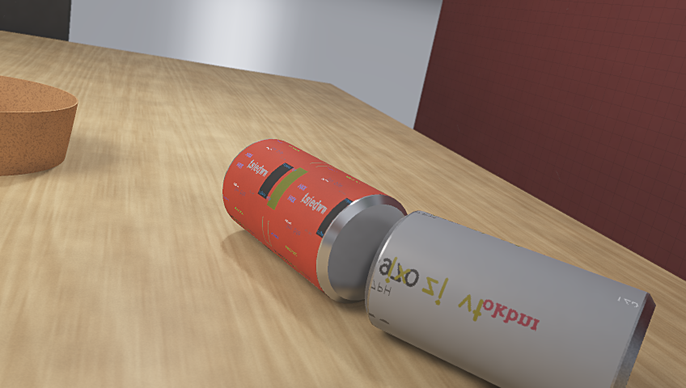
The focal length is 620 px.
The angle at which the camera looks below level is 16 deg.
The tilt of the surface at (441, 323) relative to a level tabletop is 84 deg.
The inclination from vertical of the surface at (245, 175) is 26 deg.
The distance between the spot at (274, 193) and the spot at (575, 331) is 18.3 cm.
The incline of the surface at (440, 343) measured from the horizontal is 63 deg.
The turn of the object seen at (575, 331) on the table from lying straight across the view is 33 deg.
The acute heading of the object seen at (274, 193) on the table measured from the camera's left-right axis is 53 deg.
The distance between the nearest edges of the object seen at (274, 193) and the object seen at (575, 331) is 0.8 cm.
